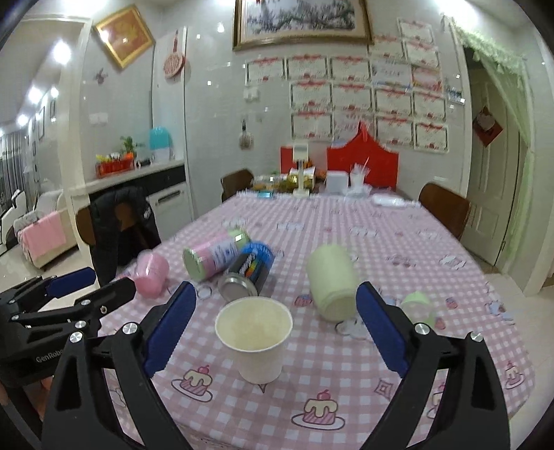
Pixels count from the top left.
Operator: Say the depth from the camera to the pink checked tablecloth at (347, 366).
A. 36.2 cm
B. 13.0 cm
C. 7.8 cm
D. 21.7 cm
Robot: D
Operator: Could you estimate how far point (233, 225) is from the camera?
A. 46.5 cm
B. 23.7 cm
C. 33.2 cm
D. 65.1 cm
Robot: D
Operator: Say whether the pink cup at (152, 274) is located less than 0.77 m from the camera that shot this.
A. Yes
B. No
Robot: A
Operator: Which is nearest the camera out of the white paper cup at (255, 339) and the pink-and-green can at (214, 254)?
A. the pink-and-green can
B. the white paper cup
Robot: B
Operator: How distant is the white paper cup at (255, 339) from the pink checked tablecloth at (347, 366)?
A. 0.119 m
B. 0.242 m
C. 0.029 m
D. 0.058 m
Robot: A
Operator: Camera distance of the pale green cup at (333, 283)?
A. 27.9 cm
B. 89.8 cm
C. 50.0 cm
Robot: A
